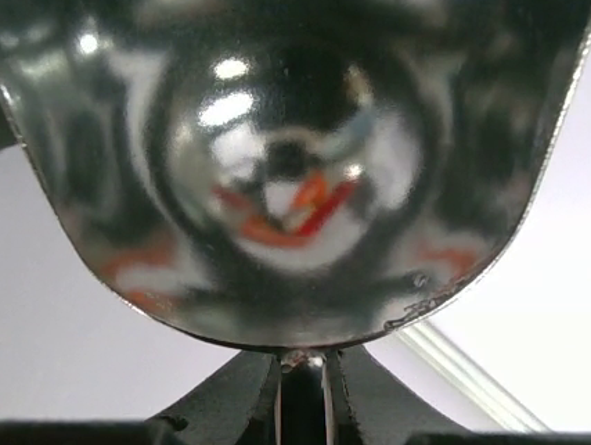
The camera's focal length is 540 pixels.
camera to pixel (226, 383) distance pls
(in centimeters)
9.1 centimeters

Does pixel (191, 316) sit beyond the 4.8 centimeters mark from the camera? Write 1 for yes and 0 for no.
1

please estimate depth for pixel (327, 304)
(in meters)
0.084 meters

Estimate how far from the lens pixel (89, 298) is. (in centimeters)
53.1 centimeters

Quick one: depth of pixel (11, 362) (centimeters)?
48.5 centimeters

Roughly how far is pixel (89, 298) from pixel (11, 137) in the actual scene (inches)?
6.6 inches

